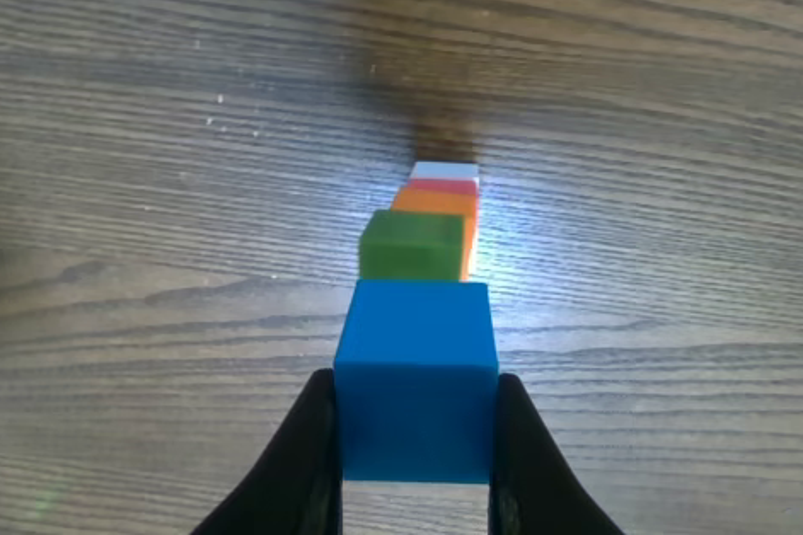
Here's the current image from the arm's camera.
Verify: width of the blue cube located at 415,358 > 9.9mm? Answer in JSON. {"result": true}
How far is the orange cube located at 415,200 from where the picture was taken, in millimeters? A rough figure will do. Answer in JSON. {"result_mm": 171}
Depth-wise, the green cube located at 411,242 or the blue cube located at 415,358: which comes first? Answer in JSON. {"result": "blue cube"}
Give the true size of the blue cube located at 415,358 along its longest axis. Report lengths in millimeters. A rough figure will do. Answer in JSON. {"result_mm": 34}
